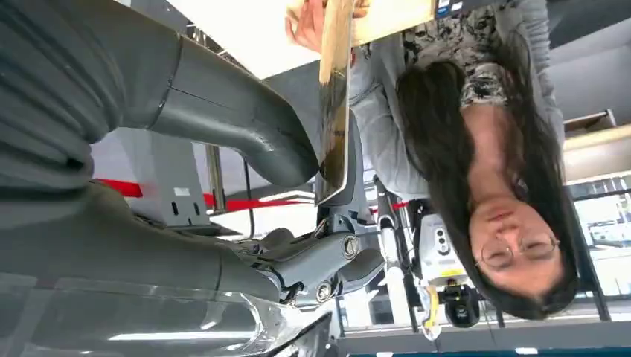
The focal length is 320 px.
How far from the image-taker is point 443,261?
1670mm

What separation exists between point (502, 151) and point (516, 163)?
1.36 inches

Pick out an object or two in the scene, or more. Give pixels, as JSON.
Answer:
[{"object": "card", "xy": [334, 96]}]

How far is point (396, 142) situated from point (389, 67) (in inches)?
7.00

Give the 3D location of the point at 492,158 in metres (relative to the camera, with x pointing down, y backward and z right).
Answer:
(-0.045, -0.638, 0.351)

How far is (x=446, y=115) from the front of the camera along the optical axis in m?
0.66

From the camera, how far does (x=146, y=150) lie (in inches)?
42.63

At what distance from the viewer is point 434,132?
2.157 feet

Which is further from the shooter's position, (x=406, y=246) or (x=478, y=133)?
(x=406, y=246)

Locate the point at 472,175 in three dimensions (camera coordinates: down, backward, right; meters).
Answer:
(-0.010, -0.645, 0.315)

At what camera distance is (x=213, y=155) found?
1.52m

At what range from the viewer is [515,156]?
0.64 m

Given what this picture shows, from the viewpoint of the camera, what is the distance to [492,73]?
675 millimetres

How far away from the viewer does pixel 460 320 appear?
5.732 ft

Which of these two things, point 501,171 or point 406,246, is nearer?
point 501,171

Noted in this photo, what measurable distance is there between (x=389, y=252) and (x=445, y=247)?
12.64 inches

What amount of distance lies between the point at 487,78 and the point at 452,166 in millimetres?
207
